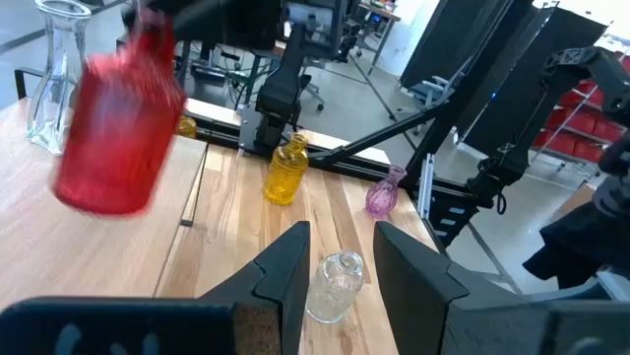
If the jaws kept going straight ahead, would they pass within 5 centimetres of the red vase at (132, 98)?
no

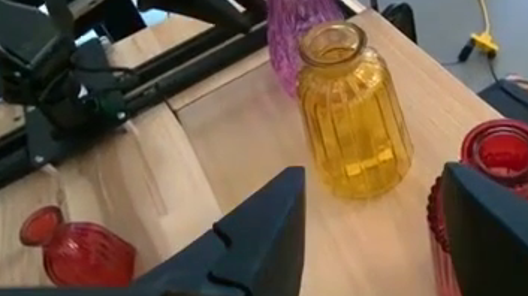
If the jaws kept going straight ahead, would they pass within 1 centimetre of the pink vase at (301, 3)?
no

